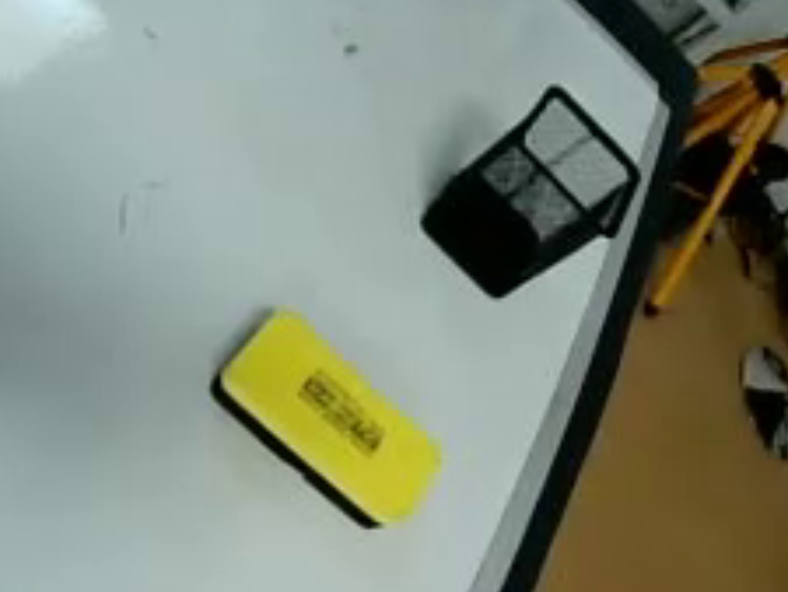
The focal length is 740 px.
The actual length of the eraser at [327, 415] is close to 11.3 cm.
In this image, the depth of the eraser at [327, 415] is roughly 33.6 cm.
